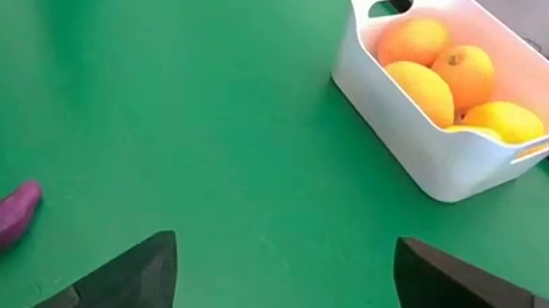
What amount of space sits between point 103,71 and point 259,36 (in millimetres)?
166

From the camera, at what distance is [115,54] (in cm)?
39.2

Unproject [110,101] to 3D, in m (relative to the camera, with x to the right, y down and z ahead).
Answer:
(-0.135, -0.043, 0.352)

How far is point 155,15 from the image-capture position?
0.444m

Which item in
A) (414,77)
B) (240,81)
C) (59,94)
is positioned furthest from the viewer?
(240,81)

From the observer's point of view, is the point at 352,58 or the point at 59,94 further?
the point at 352,58

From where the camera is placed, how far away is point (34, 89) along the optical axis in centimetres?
34.1

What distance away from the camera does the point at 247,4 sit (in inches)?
19.54

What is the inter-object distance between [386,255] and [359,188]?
60mm

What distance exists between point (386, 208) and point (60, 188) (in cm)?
24.2

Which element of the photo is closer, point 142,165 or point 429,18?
point 142,165

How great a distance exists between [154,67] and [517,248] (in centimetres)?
34.0

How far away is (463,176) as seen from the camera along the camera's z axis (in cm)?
33.6

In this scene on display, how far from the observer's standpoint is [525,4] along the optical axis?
2729 millimetres

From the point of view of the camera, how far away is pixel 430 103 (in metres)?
0.363

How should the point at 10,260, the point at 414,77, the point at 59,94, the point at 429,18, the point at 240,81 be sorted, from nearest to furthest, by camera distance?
the point at 10,260
the point at 59,94
the point at 414,77
the point at 240,81
the point at 429,18

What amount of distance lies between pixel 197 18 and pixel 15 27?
0.173m

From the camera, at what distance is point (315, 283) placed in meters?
0.287

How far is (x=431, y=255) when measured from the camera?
0.307 ft

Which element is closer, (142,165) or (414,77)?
(142,165)

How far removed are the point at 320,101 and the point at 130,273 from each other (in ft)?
1.150

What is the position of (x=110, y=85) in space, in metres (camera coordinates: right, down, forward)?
(-0.140, -0.059, 0.365)

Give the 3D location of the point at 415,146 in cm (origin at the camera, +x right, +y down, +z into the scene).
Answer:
(11.4, -0.6, 36.0)
